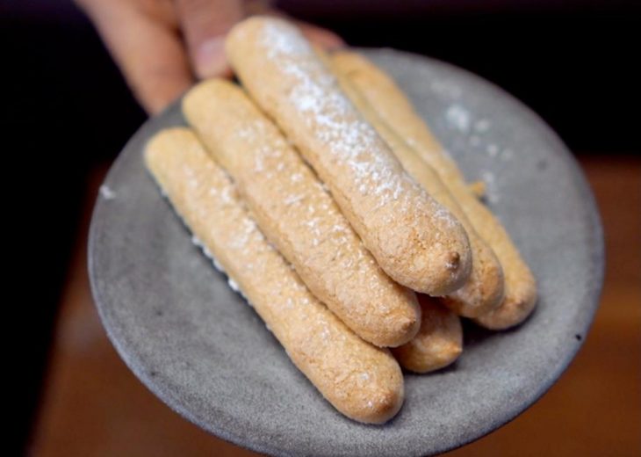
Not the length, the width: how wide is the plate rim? 14.5 cm
